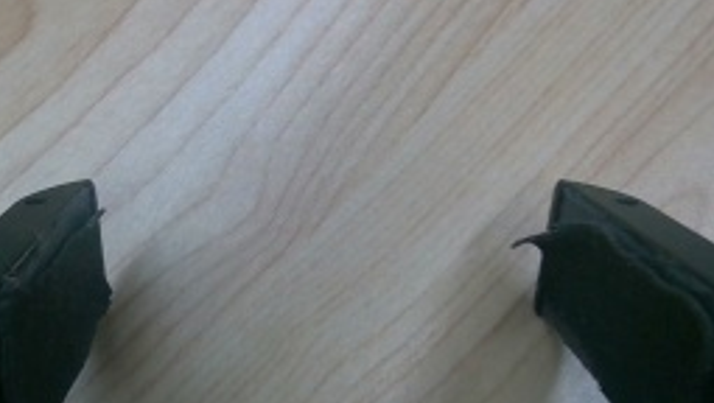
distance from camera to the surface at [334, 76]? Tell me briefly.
I'd estimate 12.3 cm.

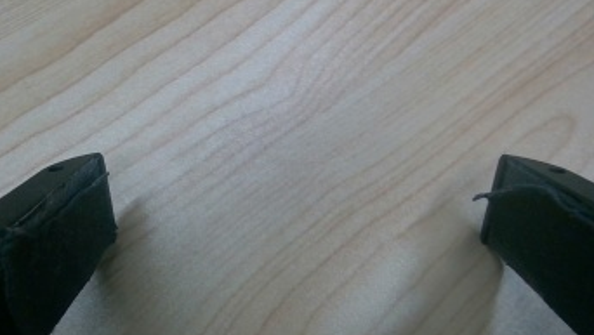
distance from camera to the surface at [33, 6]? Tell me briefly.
I'd estimate 12.0 cm.

